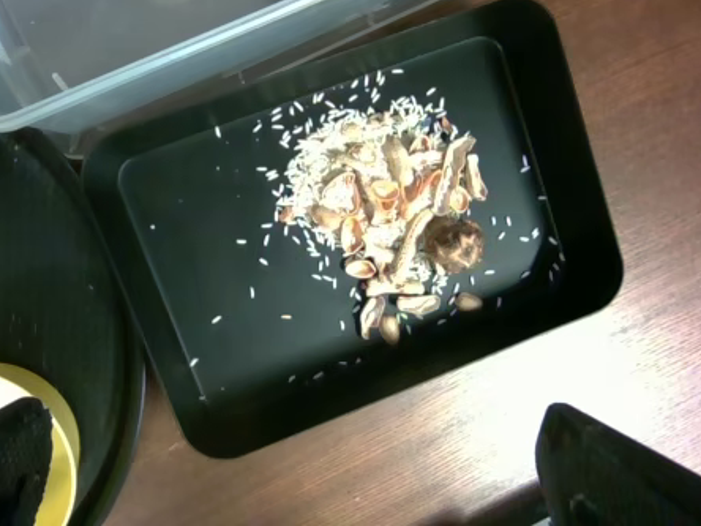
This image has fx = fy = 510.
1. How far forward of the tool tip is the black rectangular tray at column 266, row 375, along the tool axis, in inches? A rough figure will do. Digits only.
7
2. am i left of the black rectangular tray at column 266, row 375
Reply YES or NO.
NO
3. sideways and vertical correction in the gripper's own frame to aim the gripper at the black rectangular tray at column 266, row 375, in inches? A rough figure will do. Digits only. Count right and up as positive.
[-1, -5]
